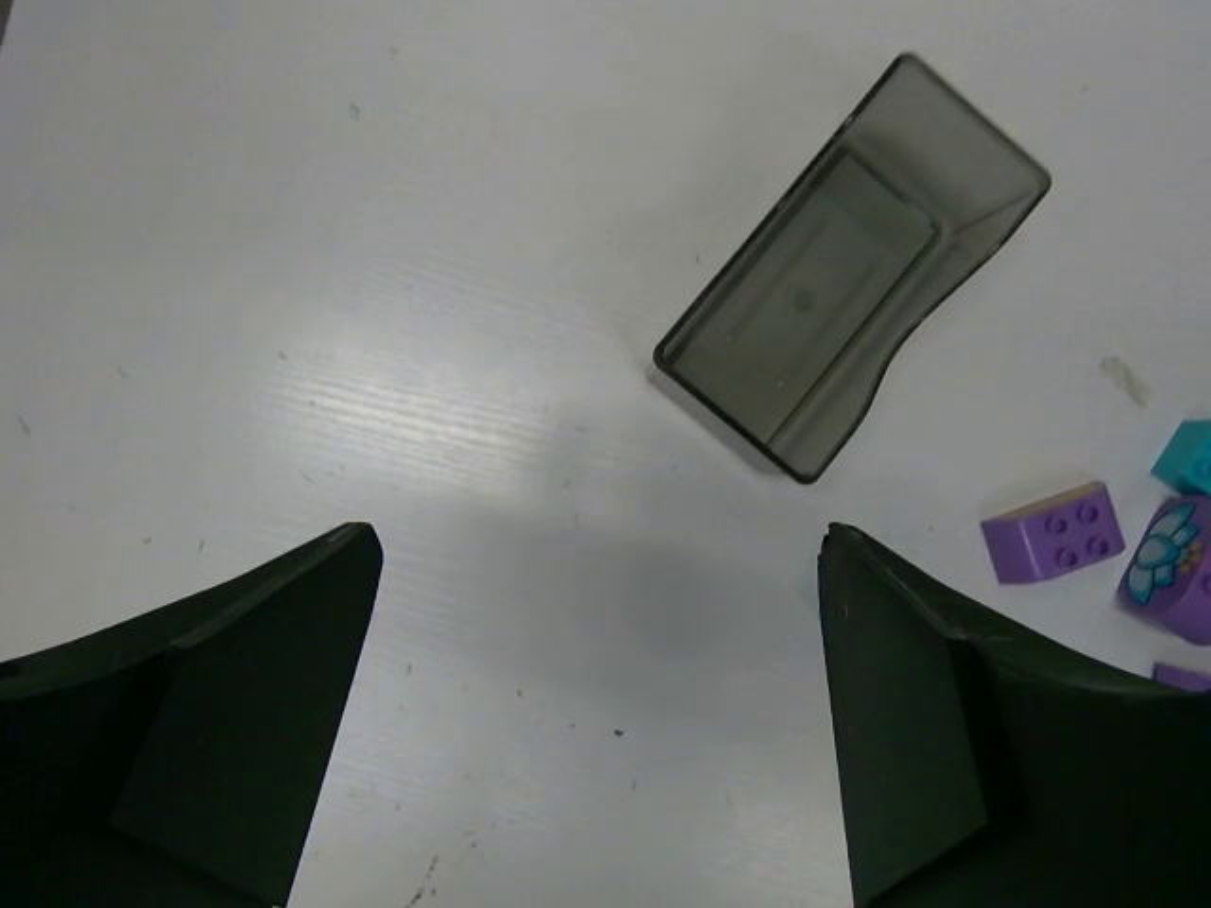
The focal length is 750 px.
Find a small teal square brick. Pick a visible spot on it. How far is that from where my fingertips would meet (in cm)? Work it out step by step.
Where the fingertips would meet: at (575, 544), depth ~ 14.9 cm
Small teal square brick: at (1183, 464), depth ~ 34.6 cm
Ahead = object depth - fingertip depth = 34.6 - 14.9 = 19.7 cm
Right of the fingertips ~ 27.8 cm
Down from the fingertips ~ -1.5 cm
Total distance = sqrt(ahead**2 + right**2 + down**2) = sqrt(19.7**2 + 27.8**2 + (-1.5)**2) = 34.1 cm
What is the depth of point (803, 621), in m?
0.349
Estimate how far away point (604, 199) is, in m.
0.343
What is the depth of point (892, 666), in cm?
10.3
